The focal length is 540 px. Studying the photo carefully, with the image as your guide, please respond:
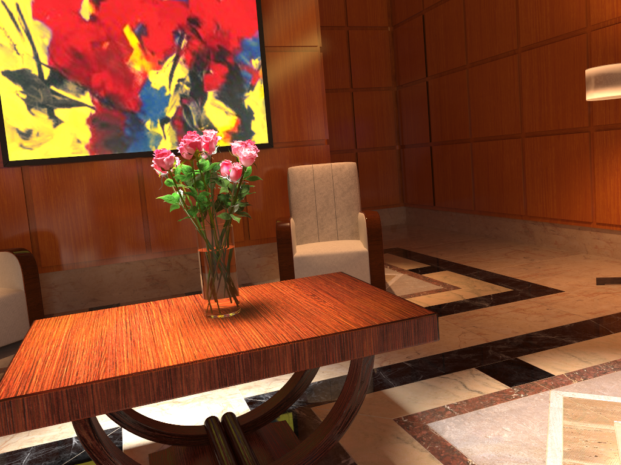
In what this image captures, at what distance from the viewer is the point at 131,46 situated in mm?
4053

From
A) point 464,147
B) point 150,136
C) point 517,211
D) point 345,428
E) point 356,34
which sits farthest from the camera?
point 356,34

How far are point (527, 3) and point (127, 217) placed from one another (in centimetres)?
401

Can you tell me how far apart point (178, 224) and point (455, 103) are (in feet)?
11.5

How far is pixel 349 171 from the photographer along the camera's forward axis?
164 inches

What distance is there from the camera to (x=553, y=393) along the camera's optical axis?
216 centimetres

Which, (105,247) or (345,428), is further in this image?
(105,247)

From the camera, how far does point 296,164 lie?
462cm

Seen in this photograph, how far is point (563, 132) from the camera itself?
186 inches

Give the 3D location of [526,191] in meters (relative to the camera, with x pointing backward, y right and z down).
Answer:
(-5.19, 2.09, -0.19)

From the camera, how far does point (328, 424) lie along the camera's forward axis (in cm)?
167

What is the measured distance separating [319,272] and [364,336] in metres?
2.24

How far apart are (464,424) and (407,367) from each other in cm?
57

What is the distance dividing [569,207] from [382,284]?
2083 millimetres

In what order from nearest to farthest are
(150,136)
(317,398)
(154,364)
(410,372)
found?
(154,364) → (317,398) → (410,372) → (150,136)

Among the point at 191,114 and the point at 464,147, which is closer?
the point at 191,114

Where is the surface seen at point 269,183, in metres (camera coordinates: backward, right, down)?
(-4.55, -0.35, -0.23)

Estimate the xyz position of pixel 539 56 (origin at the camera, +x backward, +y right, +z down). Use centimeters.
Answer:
(-486, 207, -140)

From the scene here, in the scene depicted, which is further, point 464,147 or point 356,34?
point 356,34

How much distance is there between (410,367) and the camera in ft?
8.28

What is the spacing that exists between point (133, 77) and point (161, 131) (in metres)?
0.44

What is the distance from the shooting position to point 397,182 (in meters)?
7.43

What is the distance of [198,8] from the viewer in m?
4.20
